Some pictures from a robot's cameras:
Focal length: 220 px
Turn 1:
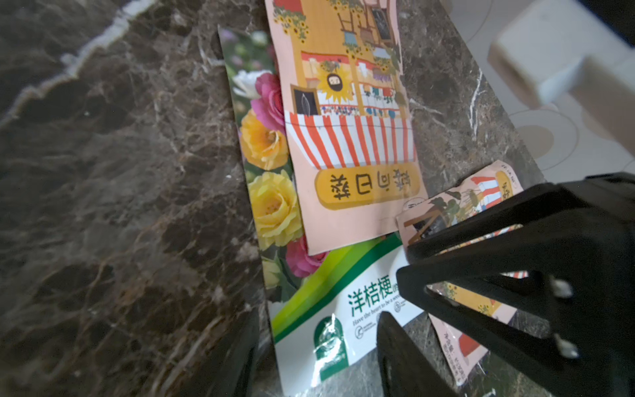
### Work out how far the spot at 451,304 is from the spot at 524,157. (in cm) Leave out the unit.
27.1

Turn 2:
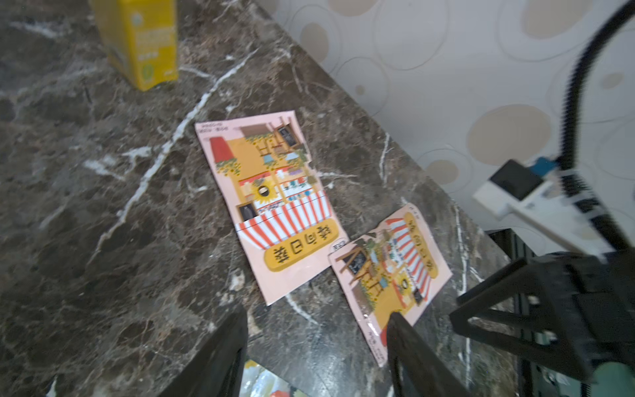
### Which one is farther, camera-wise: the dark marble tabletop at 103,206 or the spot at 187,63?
spot at 187,63

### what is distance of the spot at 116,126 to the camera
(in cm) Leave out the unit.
18.7

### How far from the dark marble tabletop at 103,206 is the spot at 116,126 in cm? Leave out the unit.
6.7

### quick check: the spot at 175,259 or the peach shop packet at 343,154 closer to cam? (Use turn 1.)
spot at 175,259

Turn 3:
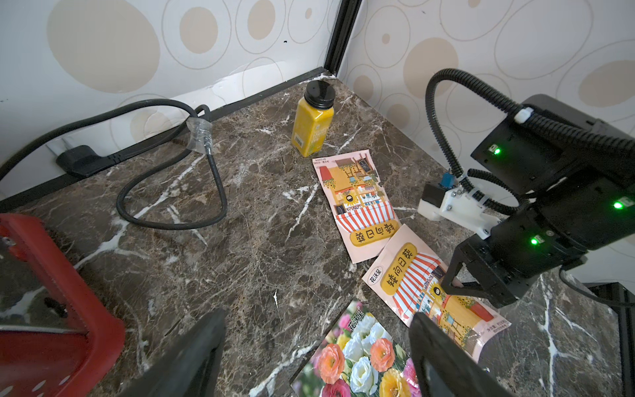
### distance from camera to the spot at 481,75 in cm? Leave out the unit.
40.5

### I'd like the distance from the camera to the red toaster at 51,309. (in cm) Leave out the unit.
16.5

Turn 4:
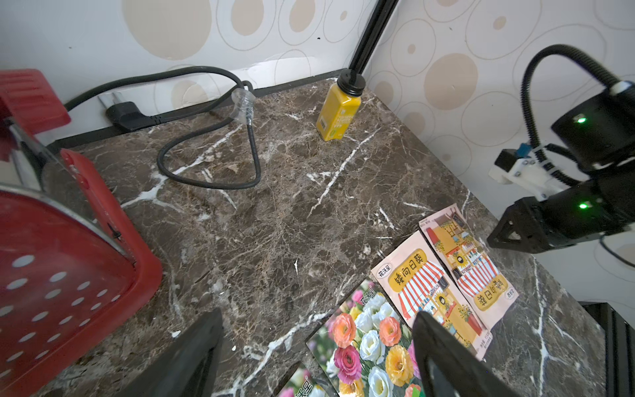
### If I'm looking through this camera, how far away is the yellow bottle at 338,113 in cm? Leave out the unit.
35.2

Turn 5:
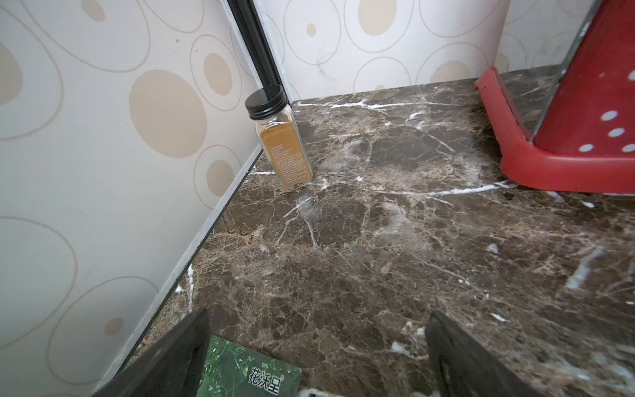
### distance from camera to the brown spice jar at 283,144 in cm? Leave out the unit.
24.5

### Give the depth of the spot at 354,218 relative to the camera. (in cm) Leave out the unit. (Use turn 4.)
34.6

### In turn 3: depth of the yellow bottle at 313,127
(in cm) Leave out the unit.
32.5

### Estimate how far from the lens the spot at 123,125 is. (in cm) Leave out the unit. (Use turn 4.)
28.8

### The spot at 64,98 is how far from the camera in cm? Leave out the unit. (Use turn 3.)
26.0

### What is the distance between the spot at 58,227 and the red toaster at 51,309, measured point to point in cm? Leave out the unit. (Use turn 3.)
12.9

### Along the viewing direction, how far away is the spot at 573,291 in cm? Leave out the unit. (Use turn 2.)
14.9

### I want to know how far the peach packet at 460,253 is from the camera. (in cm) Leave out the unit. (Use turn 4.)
37.9

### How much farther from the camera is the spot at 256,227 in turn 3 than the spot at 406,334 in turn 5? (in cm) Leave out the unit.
14.3

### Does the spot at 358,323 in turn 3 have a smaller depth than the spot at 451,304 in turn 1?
No.

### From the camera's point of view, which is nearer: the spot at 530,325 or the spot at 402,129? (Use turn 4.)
spot at 530,325

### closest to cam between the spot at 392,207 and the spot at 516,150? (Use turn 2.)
spot at 392,207

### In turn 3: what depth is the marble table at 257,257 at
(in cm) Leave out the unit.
28.3

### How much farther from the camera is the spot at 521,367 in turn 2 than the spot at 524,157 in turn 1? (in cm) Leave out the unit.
4.6

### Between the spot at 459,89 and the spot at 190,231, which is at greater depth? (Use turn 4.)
spot at 459,89

